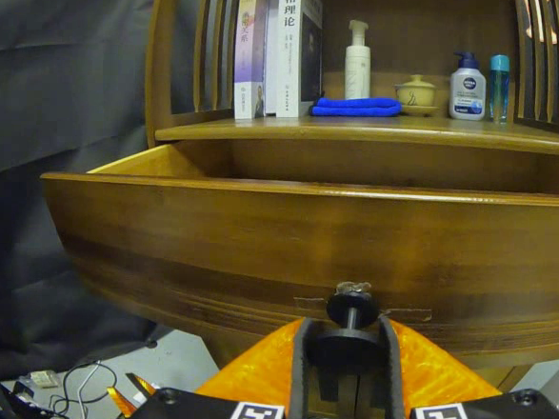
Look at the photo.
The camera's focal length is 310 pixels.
In the actual world, the drawer located at 385,247 is how far from the tabletop located at 394,131? Tell me briefly.
Answer: Somewhere around 0.169 meters.
Which is nearer in depth, the drawer located at 385,247 or the tabletop located at 394,131? Tell me briefly.
Answer: the drawer
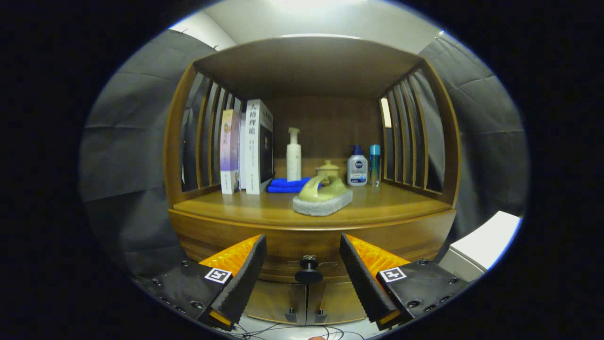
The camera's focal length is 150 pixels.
In the actual world, the white pump bottle located at 293,156 is how far from the white-blue bottle located at 357,167? Tell me briefly.
Answer: Somewhere around 0.188 meters.
Which is nearer in depth, the folded blue cloth located at 288,185 or the white-blue bottle located at 357,167? Tell me briefly.
Answer: the folded blue cloth
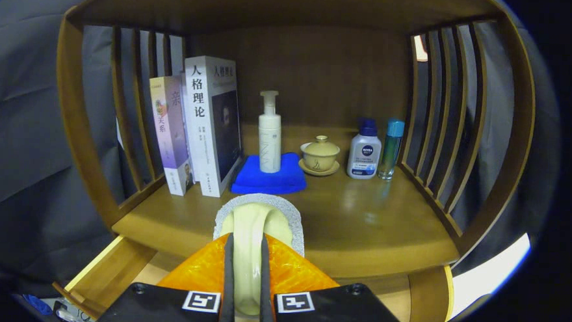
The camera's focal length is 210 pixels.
In the actual world, the blue cap located at 368,127 is how far from the bench located at 351,227? Tell me briefly.
Answer: Somewhere around 0.210 meters.
Which is nearer in depth, the white pump bottle located at 270,133 or the drawer located at 111,273? Tell me briefly.
Answer: the drawer
